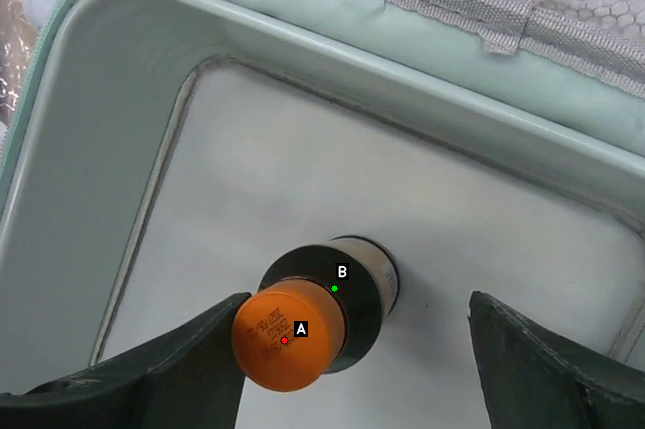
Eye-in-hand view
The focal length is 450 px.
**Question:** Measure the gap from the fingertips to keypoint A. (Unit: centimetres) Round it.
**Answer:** 4

